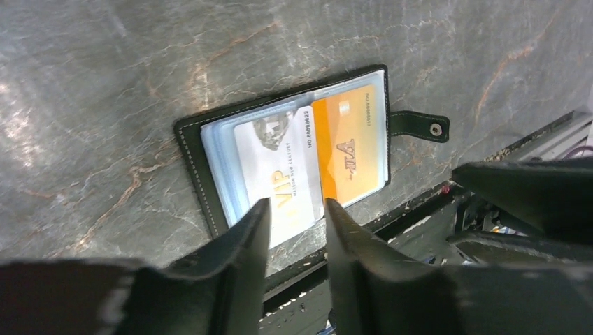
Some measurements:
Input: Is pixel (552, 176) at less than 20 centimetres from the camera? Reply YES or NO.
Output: YES.
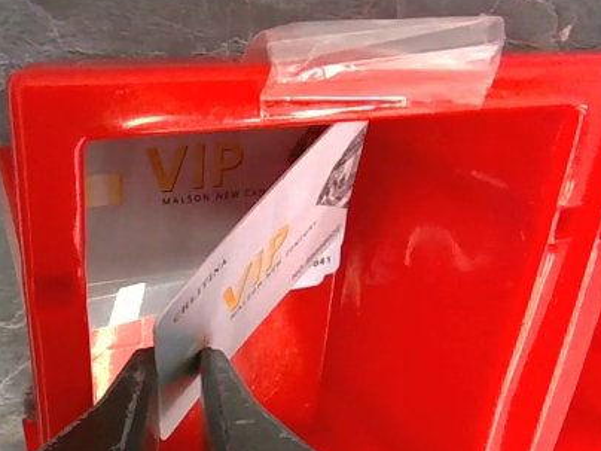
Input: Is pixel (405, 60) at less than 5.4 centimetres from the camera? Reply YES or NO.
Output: NO.
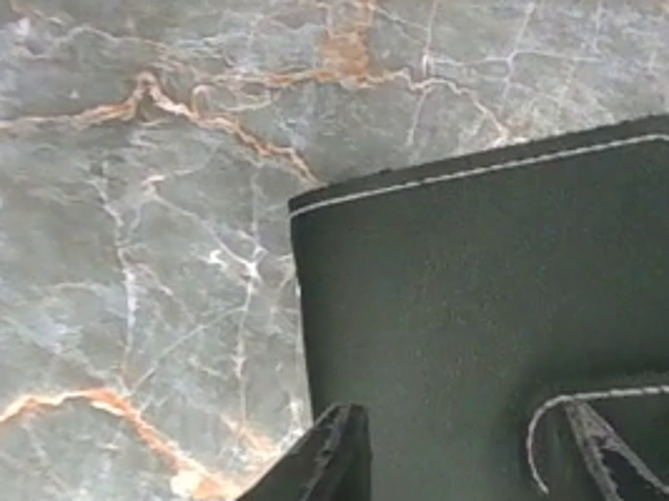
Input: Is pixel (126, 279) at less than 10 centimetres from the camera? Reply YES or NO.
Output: NO.
